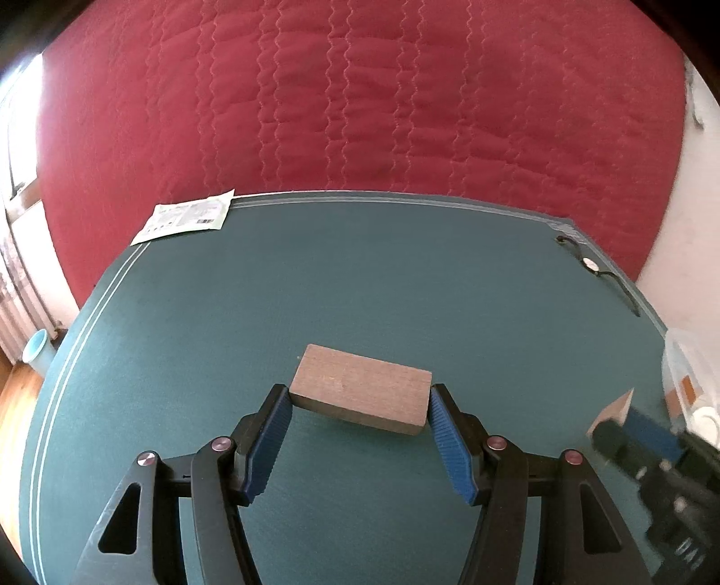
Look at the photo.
- i need the depth for pixel [137, 367]
- 16 cm
- Depth order question: does pixel [502, 233] come after pixel [470, 519] going away from the camera? Yes or no?
- Yes
- Estimate the real-world distance between pixel [535, 482] and pixel [438, 508].
- 7 cm
